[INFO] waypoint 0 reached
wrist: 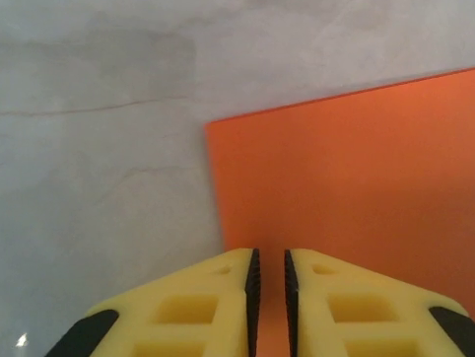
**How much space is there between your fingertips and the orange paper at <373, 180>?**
1.4 in.

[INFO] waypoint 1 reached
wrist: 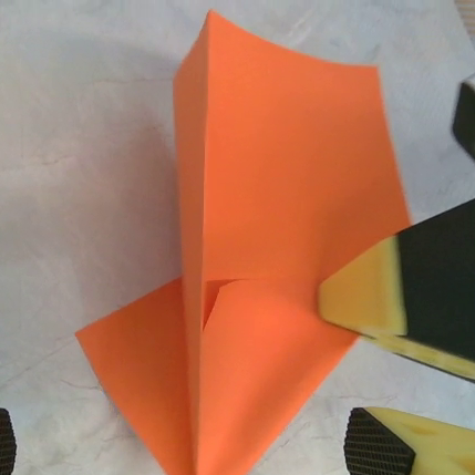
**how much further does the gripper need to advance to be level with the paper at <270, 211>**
4.1 in.

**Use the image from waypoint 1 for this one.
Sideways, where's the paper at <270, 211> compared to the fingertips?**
Right by 1.5 in.

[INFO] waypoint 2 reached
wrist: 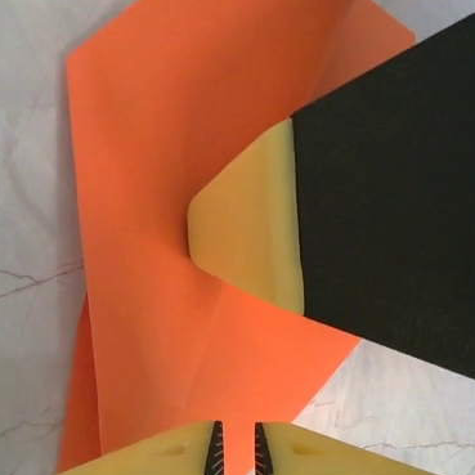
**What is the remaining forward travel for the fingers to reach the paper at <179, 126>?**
2.1 in.

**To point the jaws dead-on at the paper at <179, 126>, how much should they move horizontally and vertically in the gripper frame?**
Left by 0.5 in; up by 1.9 in.

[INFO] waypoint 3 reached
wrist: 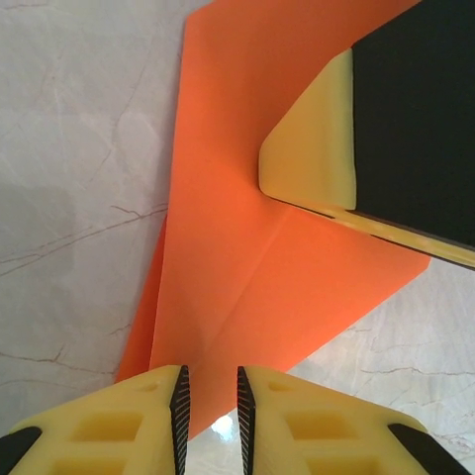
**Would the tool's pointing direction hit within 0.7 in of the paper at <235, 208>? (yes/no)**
No.

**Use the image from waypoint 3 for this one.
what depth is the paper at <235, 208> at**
4.3 in.

